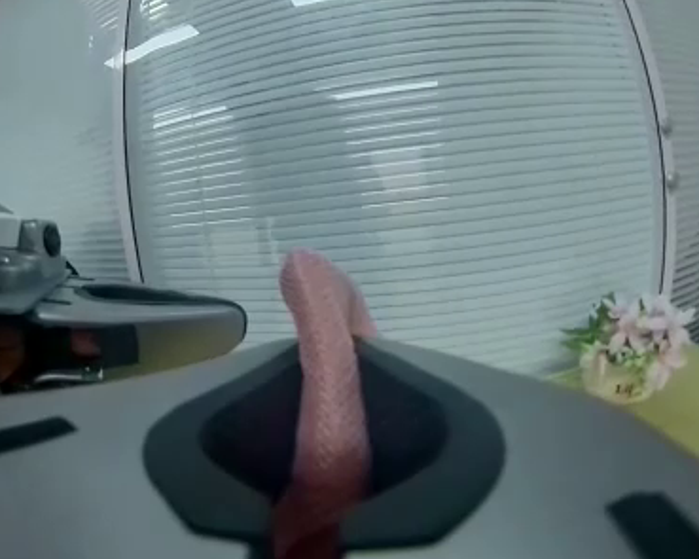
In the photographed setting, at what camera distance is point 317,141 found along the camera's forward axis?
0.43 metres

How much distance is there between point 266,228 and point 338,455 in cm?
45.3

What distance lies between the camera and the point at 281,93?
1.338 feet

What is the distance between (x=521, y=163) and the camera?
0.41 meters

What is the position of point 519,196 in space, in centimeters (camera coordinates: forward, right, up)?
(43.3, 29.1, 12.6)

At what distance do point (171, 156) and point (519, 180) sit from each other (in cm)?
64.4

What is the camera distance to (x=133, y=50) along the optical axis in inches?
15.07

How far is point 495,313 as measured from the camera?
504mm

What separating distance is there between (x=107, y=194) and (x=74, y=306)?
1.961ft

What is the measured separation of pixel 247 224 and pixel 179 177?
0.17 m

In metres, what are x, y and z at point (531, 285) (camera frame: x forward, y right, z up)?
(0.480, 0.324, -0.024)

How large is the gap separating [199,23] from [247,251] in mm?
469

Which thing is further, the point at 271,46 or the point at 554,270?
the point at 554,270

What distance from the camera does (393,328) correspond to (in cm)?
53.3

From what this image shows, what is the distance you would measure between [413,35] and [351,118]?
0.18 metres

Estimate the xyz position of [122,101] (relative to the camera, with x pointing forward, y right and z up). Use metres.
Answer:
(0.418, -0.490, 0.347)

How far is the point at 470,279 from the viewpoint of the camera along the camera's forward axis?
0.49m

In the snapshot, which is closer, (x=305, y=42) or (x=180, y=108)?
(x=305, y=42)

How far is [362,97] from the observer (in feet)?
1.32

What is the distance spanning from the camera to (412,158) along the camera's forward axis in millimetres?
431
